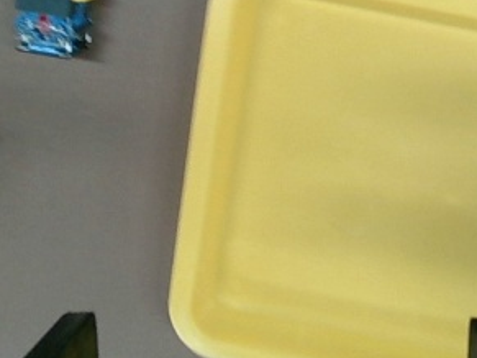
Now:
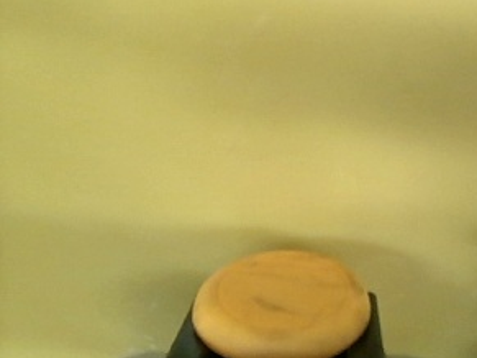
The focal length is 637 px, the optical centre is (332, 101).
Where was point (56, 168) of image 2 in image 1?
[277, 132]
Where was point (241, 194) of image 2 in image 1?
[352, 146]
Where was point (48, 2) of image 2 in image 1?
[283, 65]
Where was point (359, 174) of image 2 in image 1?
[401, 140]
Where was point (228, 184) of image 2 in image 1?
[347, 142]
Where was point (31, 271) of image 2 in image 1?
[259, 176]
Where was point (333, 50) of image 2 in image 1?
[393, 89]
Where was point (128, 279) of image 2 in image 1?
[300, 182]
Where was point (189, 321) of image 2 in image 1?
on the gripper
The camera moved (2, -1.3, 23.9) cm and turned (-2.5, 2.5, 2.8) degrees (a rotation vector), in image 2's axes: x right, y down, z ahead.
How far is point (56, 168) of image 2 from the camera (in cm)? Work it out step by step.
Match in image 1: (277, 132)
Lens distortion: small
Corrected for the turn = (277, 132) rotated by (2.5, -2.5, -2.8) degrees = (250, 108)
Parallax in x = 250 - 56 = 194 px
Pixels from centre = 250 - 332 = -82 px
Depth = (focal length × move right - pixels from centre × move ahead) / parallax = (637 × 2 - (-82) × 23.9) / 194 = (1274 - (-1959.8)) / 194 = 3233.8 / 194 = 16.7 cm
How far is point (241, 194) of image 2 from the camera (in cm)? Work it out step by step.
Match in image 1: (352, 146)
Lens distortion: small
Corrected for the turn = (352, 146) rotated by (2.5, -2.5, -2.8) degrees = (326, 118)
Parallax in x = 326 - 241 = 85 px
Pixels from centre = 326 - 332 = -6 px
Depth = (focal length × move right - pixels from centre × move ahead) / parallax = (637 × 2 - (-6) × 23.9) / 85 = (1274 - (-143.4)) / 85 = 1417.4 / 85 = 16.7 cm
